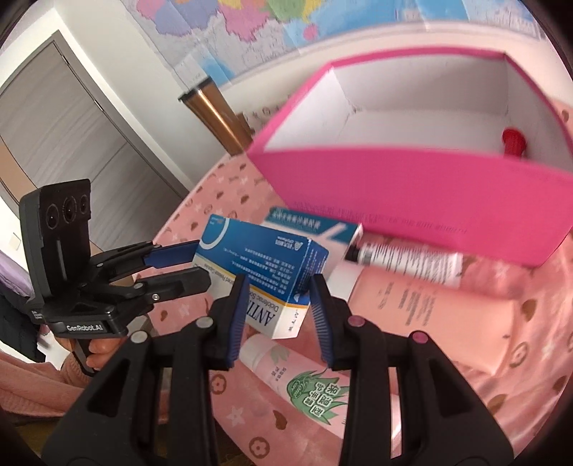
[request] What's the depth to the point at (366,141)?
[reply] 28.3 centimetres.
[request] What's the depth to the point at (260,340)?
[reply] 16.4 centimetres.
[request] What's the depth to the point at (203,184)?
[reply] 47.4 centimetres.
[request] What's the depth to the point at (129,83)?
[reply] 74.4 centimetres.
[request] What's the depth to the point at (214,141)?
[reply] 86.7 centimetres.
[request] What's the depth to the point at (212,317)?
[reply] 8.2 centimetres.
